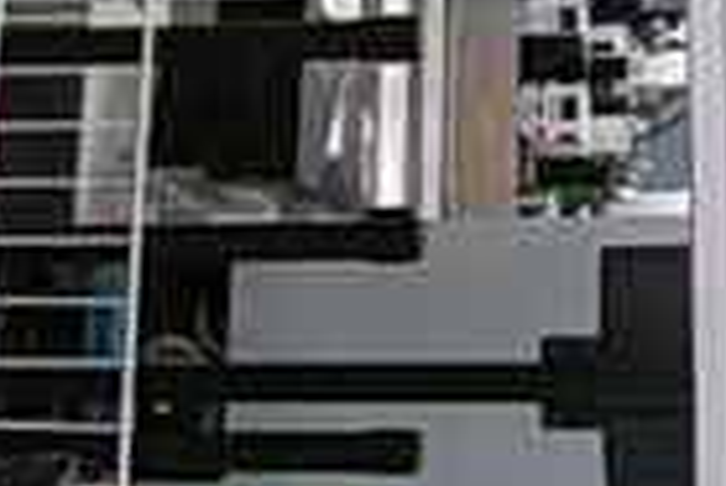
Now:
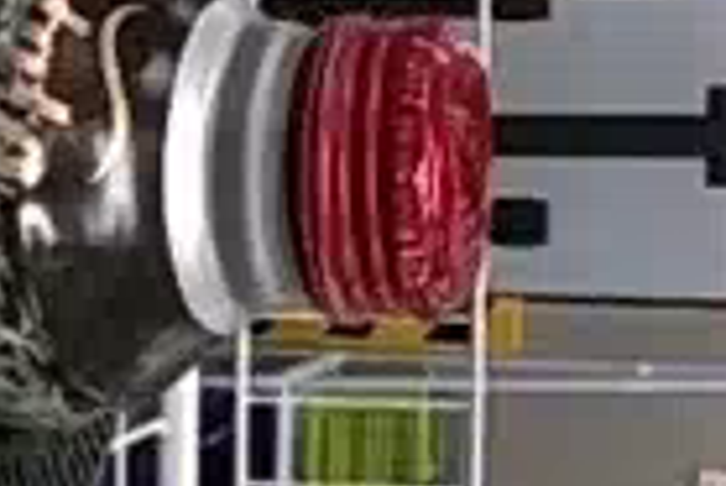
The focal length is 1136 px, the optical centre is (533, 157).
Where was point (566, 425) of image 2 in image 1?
out of view
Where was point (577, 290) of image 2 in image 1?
out of view
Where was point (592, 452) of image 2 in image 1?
out of view
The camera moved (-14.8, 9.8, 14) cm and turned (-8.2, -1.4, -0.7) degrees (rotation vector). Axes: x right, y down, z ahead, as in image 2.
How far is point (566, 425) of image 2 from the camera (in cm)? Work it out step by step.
Match in image 1: out of view, so can't triangulate
Depth by eye ≈ 196.3 cm
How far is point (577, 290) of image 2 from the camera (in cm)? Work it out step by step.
Match in image 1: out of view, so can't triangulate
Depth by eye ≈ 203.7 cm
